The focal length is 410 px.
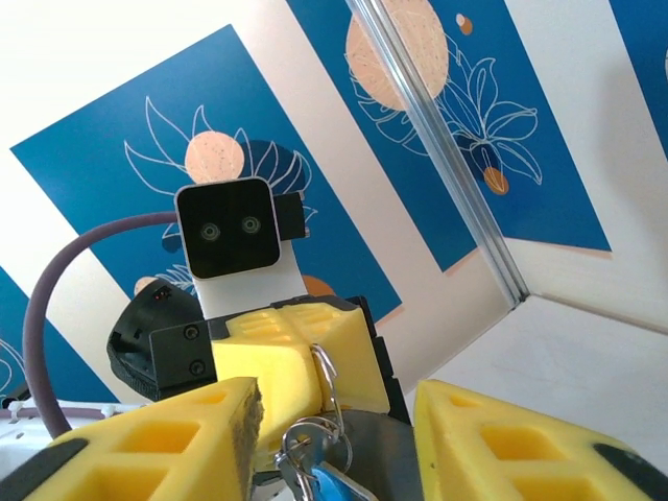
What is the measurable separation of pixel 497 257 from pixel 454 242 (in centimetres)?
9.8

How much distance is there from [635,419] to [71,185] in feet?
2.910

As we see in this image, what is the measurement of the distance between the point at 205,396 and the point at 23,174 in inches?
29.67

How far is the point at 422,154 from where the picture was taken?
824mm

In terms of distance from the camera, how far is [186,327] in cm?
17.2

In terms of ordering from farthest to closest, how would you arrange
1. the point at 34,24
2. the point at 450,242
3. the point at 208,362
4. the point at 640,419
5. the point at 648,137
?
the point at 450,242 > the point at 34,24 > the point at 640,419 > the point at 648,137 > the point at 208,362

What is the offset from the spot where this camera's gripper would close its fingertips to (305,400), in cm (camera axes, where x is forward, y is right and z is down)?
(0.7, -0.8, 0.3)

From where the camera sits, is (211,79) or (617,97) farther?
(211,79)

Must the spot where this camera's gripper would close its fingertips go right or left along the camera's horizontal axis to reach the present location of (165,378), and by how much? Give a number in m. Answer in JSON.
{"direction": "left", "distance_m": 0.069}

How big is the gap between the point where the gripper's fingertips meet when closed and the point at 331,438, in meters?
0.016

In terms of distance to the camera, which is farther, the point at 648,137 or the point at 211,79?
the point at 211,79

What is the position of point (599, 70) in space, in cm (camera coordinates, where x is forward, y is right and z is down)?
(46.8, 30.8, -20.8)

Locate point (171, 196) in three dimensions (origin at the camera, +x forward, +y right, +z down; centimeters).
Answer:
(71.3, -27.9, -9.4)

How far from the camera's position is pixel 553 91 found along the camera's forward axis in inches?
21.21

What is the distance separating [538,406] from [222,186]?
614mm

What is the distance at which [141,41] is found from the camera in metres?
0.674

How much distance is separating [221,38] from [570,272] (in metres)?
0.740

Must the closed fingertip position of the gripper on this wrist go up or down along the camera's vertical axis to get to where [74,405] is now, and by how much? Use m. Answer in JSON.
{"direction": "down", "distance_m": 0.097}

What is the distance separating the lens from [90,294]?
2.286 feet

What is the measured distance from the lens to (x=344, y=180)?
790 mm

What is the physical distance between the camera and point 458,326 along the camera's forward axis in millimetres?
890

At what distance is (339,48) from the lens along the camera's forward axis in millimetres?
757

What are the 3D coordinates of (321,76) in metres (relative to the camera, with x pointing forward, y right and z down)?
(0.756, -0.018, -0.321)

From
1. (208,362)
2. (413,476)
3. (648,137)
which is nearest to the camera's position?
(413,476)

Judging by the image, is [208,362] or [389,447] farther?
[208,362]

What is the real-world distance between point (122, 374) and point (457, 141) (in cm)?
71.6

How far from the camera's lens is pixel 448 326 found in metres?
0.883
